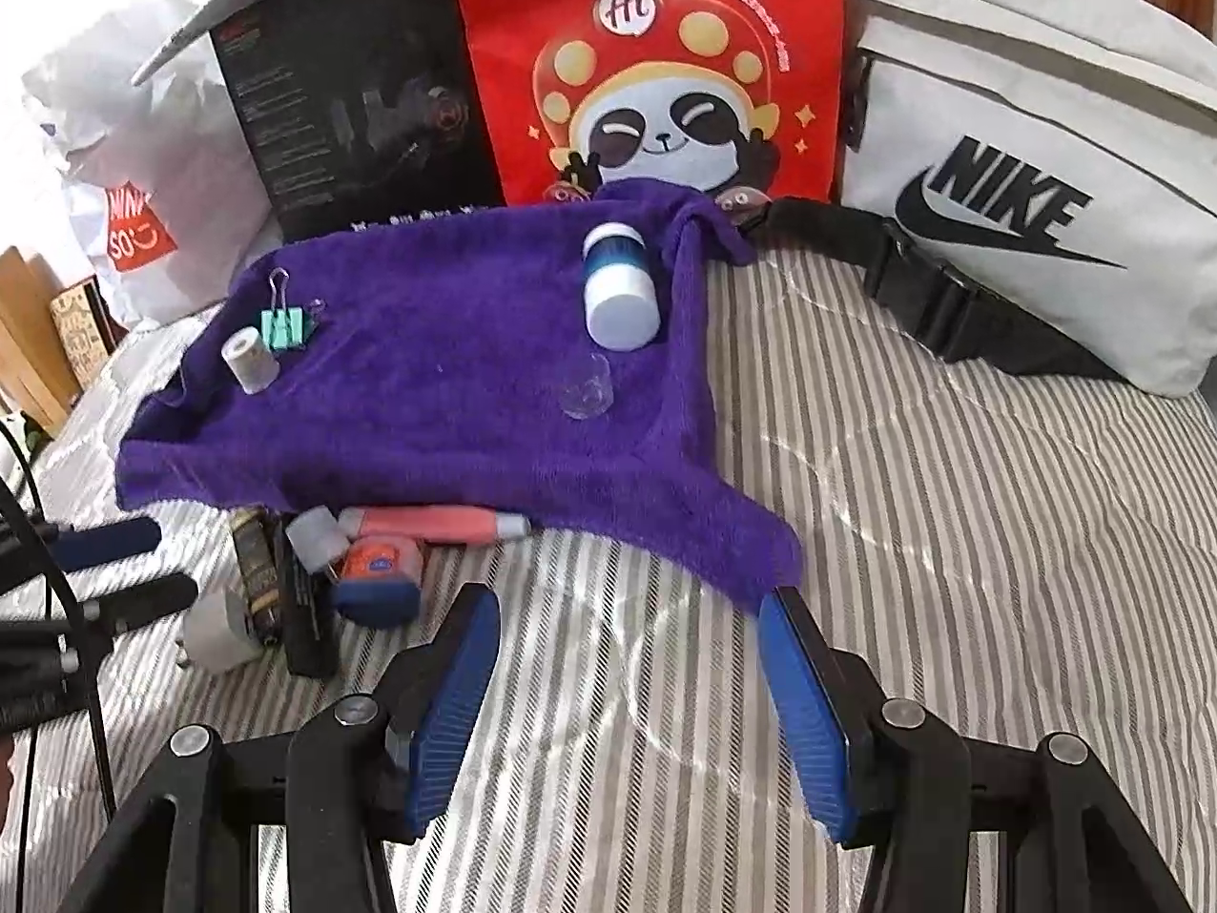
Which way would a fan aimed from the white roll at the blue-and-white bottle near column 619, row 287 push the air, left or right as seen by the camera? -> right
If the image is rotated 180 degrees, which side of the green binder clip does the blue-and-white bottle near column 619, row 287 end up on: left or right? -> left
